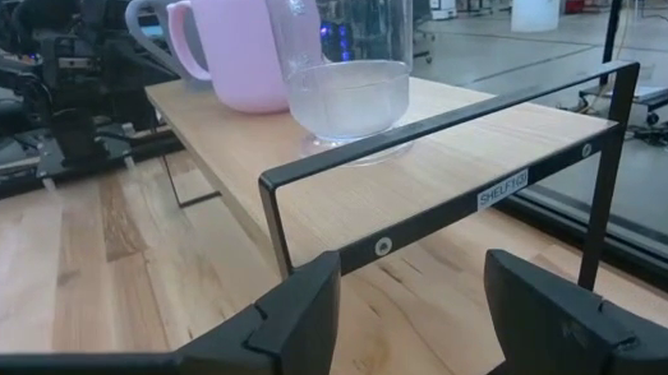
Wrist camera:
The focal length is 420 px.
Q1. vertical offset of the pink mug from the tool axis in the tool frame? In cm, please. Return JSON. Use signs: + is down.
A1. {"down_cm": -7.6}

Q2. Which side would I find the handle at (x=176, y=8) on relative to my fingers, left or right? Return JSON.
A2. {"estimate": "left"}

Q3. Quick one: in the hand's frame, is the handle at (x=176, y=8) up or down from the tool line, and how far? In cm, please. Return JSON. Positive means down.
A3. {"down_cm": -7.7}

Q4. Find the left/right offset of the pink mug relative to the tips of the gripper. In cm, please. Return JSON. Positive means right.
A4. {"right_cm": -10.2}

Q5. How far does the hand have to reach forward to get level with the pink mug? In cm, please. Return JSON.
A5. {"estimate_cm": 18.6}

